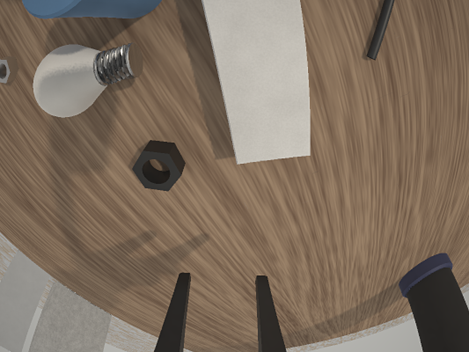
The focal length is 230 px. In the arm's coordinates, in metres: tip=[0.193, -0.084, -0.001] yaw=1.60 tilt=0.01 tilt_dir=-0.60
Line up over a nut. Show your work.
Nut: at (157, 175)
Going straight down, the gripper lands at: (226, 207)
Gap right in the image ≈ -0.043 m
Gap up in the image ≈ 0.029 m
Image right, in the arm's axes = (cos(yaw), sin(yaw)) = (cos(1.60), sin(1.60)) = (-0.029, 1.000)
Image up, in the arm's axes = (-sin(yaw), cos(yaw)) = (-1.000, -0.029)
Move = gap right × image right + gap up × image up = -0.043 × (-0.029, 1.000) + 0.029 × (-1.000, -0.029) = (-0.028, -0.044) m
New position = tip + move = (0.193, -0.084) + (-0.028, -0.044) = (0.165, -0.128) m
Length of the move = √((-0.028)² + (-0.044)²) = 0.052 m
Lined up already (within 0.02 m)? 0.052 ≥ 0.02, so no
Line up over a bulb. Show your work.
Bulb: at (82, 76)
Going straight down, the gripper lands at: (226, 207)
Gap right in the image ≈ -0.062 m
Gap up in the image ≈ 0.098 m
Image right, in the arm's axes = (cos(yaw), sin(yaw)) = (cos(1.60), sin(1.60)) = (-0.029, 1.000)
Image up, in the arm's axes = (-sin(yaw), cos(yaw)) = (-1.000, -0.029)
Move = gap right × image right + gap up × image up = -0.062 × (-0.029, 1.000) + 0.098 × (-1.000, -0.029) = (-0.096, -0.065) m
New position = tip + move = (0.193, -0.084) + (-0.096, -0.065) = (0.097, -0.149) m
Length of the move = √((-0.096)² + (-0.065)²) = 0.116 m
Lined up already (within 0.02 m)? 0.116 ≥ 0.02, so no
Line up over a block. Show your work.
Block: at (262, 75)
Going straight down, the gripper lands at: (226, 207)
Gap right in the image ≈ 0.013 m
Gap up in the image ≈ 0.092 m
Image right, in the arm's axes = (cos(yaw), sin(yaw)) = (cos(1.60), sin(1.60)) = (-0.029, 1.000)
Image up, in the arm's axes = (-sin(yaw), cos(yaw)) = (-1.000, -0.029)
Move = gap right × image right + gap up × image up = 0.013 × (-0.029, 1.000) + 0.092 × (-1.000, -0.029) = (-0.092, 0.010) m
New position = tip + move = (0.193, -0.084) + (-0.092, 0.010) = (0.101, -0.074) m
Length of the move = √((-0.092)² + 0.010²) = 0.093 m
Lined up already (within 0.02 m)? 0.093 ≥ 0.02, so no
